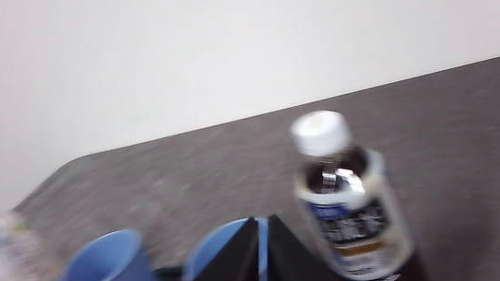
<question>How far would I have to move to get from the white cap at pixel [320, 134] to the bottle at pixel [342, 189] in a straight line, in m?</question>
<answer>~0.037m</answer>
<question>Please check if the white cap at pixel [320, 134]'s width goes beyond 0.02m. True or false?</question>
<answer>true</answer>
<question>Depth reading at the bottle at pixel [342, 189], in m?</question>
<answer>Approximately 0.256m.</answer>
